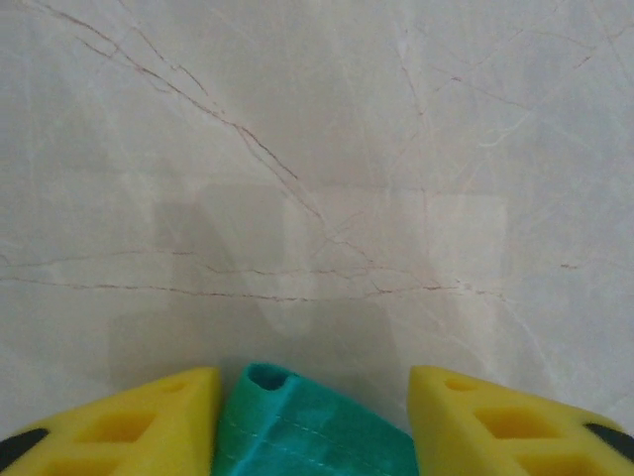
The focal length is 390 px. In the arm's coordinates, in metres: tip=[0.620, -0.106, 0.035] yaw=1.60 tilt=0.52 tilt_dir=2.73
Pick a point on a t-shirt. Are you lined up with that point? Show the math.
T-shirt: pixel (296, 425)
Where the gripper would land: (313, 385)
Error right in the picture ≈ -0.004 m
Error up in the picture ≈ -0.010 m
Picture right, in the arm's axes = (cos(yaw), sin(yaw)) = (cos(1.60), sin(1.60)) = (-0.029, 1.000)
Picture up, in the arm's axes = (-sin(yaw), cos(yaw)) = (-1.000, -0.029)
Move = error right × picture right + error up × picture up = -0.004 × (-0.029, 1.000) + (-0.010) × (-1.000, -0.029) = (0.010, -0.004) m
Target = tip + move = (0.620, -0.106) + (0.010, -0.004) = (0.630, -0.110) m
Length of the move = √(0.010² + (-0.004)²) = 0.011 m
Lined up (within 0.02 m)? 0.011 < 0.02, so yes
